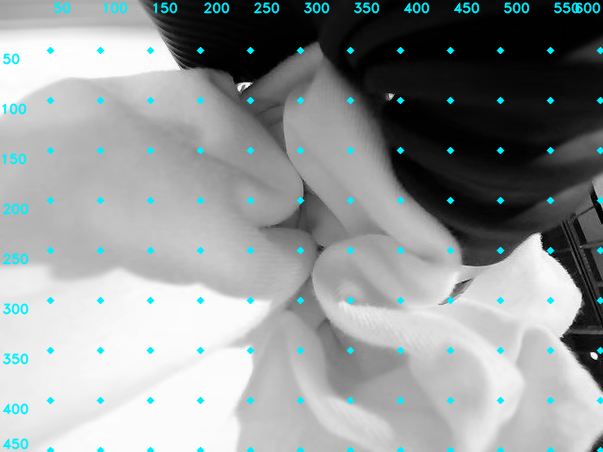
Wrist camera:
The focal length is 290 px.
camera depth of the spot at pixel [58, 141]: 3 in
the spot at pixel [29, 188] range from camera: 3 in
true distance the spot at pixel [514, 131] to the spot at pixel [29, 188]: 4 in
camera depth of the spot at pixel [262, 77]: 3 in
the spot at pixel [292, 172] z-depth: 3 in
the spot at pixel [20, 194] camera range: 3 in
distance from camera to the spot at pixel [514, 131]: 2 in
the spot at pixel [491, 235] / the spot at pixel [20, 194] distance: 5 in
